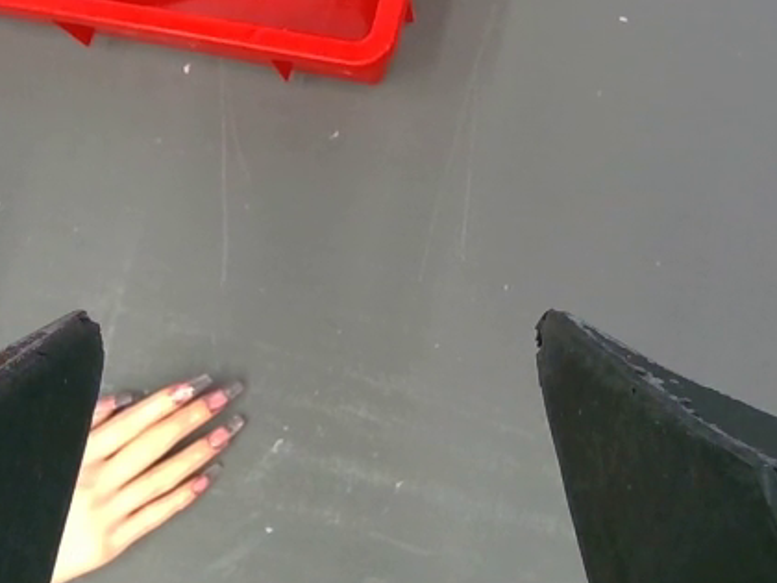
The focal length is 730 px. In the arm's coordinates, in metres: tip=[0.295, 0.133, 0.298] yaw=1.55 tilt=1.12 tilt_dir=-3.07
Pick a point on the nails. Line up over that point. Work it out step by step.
Nails: pixel (215, 398)
Going straight down, the gripper lands at: (420, 375)
Error right in the image ≈ -0.120 m
Error up in the image ≈ -0.013 m
Image right, in the arm's axes = (cos(yaw), sin(yaw)) = (cos(1.55), sin(1.55)) = (0.021, 1.000)
Image up, in the arm's axes = (-sin(yaw), cos(yaw)) = (-1.000, 0.021)
Move = error right × image right + error up × image up = -0.120 × (0.021, 1.000) + (-0.013) × (-1.000, 0.021) = (0.010, -0.120) m
New position = tip + move = (0.295, 0.133) + (0.010, -0.120) = (0.305, 0.013) m
Length of the move = √(0.010² + (-0.120)²) = 0.120 m
Lined up already (within 0.02 m)? 0.120 ≥ 0.02, so no
